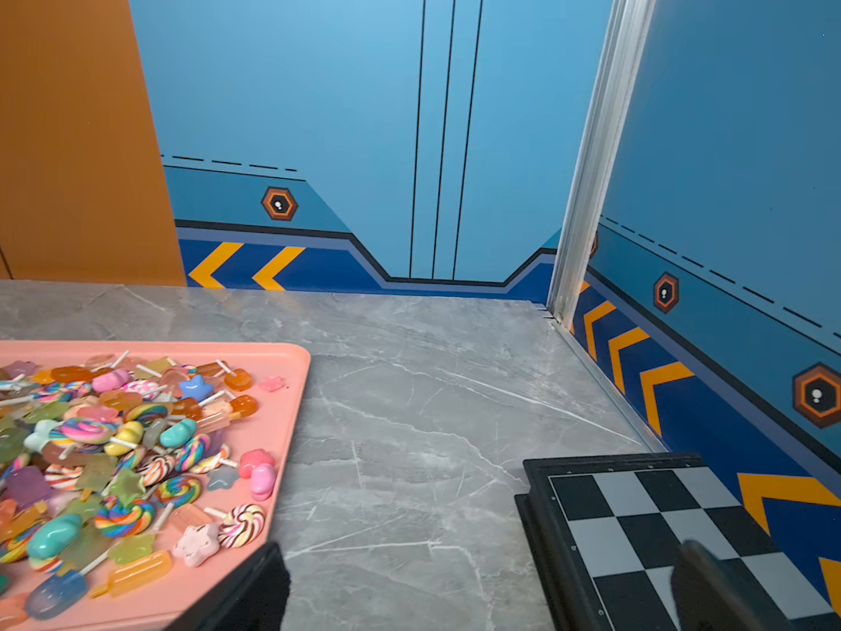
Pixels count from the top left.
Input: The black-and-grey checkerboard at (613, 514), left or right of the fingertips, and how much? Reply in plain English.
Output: It's 3.6 inches to the right.
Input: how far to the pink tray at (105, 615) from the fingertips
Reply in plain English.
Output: Roughly 9.7 inches.
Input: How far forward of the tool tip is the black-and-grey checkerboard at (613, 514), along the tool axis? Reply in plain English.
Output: Still 5.1 inches.
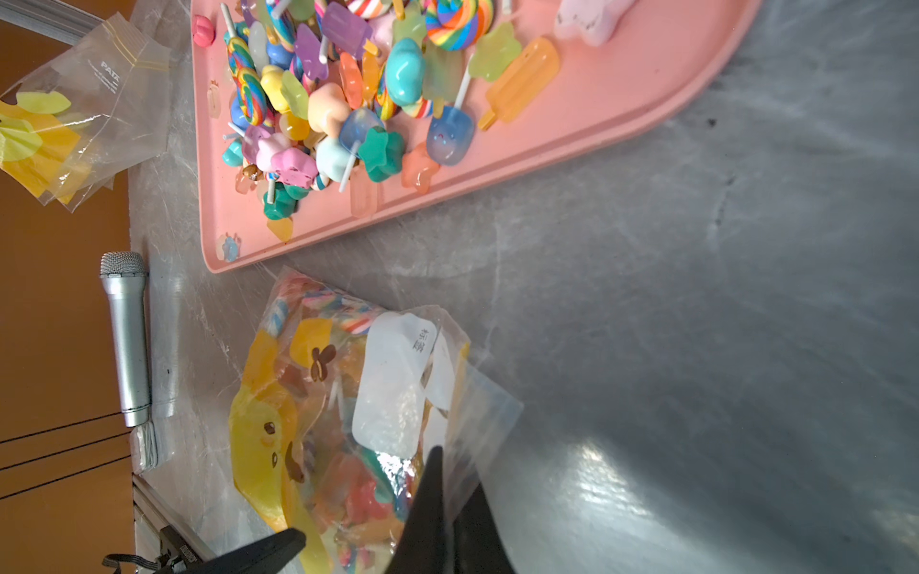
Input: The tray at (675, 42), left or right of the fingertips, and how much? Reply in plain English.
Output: It's 2.6 inches to the right.
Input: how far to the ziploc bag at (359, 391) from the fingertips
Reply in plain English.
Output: Roughly 2.4 inches.
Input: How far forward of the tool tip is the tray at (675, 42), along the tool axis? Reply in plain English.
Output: Still 2.0 inches.
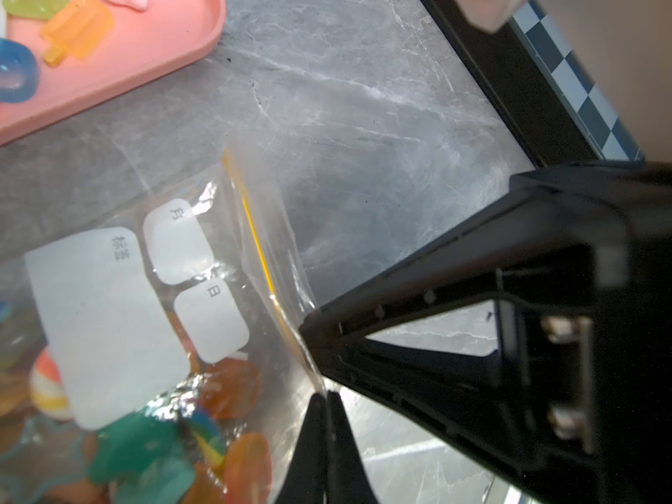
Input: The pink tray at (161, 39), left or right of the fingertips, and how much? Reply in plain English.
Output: It's 3.1 inches to the left.
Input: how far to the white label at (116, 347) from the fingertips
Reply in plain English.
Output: Roughly 2.7 inches.
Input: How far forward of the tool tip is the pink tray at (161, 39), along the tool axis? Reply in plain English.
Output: Still 3.9 inches.
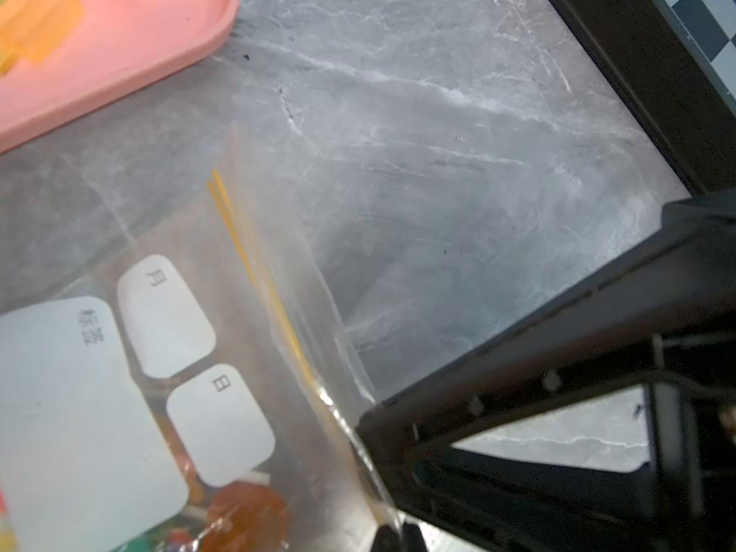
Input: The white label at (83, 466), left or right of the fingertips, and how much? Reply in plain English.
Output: It's 2.8 inches to the left.
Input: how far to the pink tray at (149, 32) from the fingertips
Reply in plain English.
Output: Roughly 6.7 inches.
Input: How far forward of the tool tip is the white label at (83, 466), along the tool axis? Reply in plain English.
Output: Still 0.2 inches.
